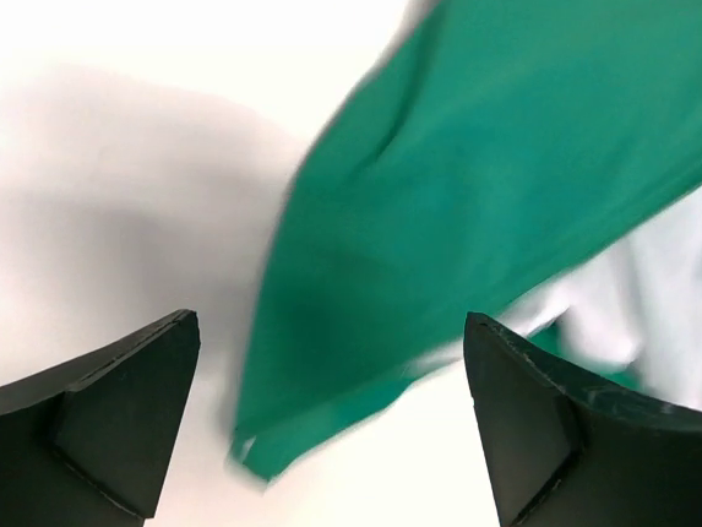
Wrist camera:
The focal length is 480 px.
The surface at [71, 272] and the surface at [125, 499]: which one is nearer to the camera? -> the surface at [125, 499]
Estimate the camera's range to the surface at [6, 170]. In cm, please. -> 19.4 cm
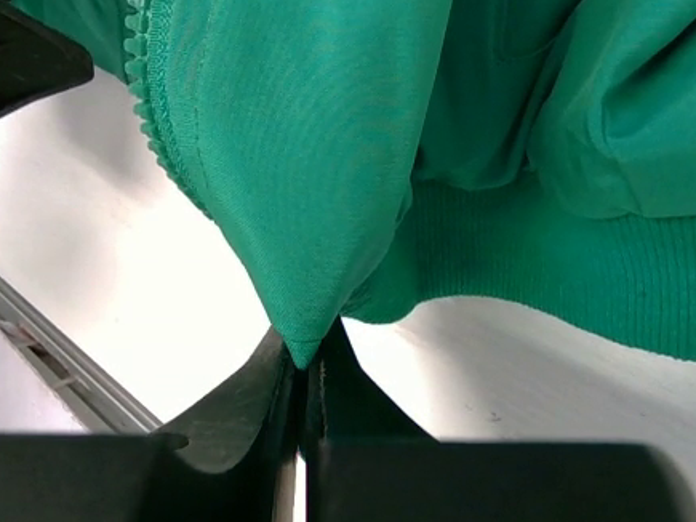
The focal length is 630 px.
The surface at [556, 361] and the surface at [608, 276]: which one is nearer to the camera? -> the surface at [608, 276]
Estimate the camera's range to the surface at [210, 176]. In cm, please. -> 11.4 cm
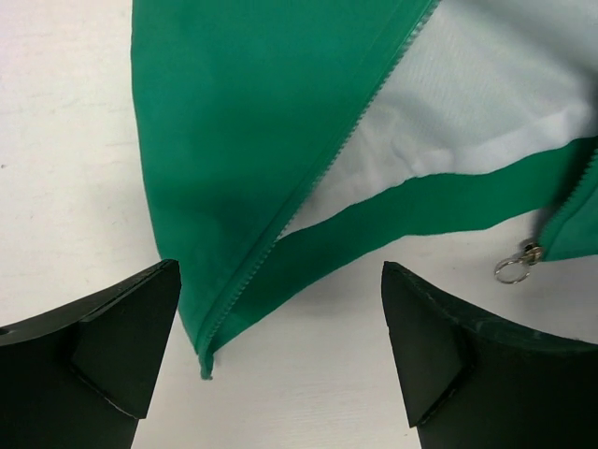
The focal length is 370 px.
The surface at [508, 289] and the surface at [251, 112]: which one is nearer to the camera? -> the surface at [251, 112]
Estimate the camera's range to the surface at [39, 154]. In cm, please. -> 21.3 cm
